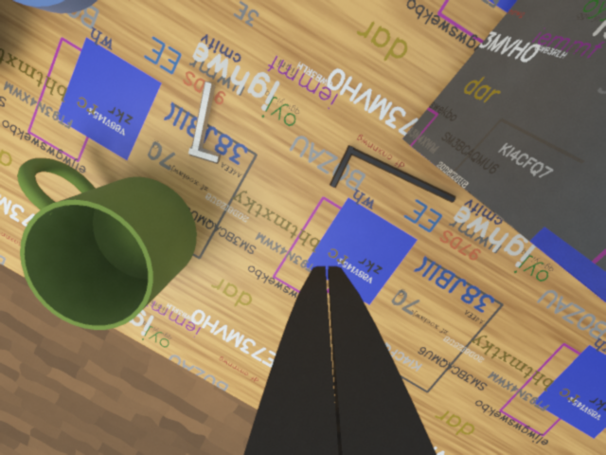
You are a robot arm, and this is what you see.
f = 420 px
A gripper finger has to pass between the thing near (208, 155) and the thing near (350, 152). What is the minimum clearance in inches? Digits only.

3.3

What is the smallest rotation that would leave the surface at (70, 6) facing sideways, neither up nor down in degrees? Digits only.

0

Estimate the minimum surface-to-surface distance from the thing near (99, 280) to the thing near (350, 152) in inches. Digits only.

4.3

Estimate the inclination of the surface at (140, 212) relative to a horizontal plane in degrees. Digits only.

90

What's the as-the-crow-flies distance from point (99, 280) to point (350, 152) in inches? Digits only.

8.4

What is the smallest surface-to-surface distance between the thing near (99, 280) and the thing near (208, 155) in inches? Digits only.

1.2

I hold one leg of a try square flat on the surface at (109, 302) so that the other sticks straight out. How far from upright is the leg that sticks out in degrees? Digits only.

90

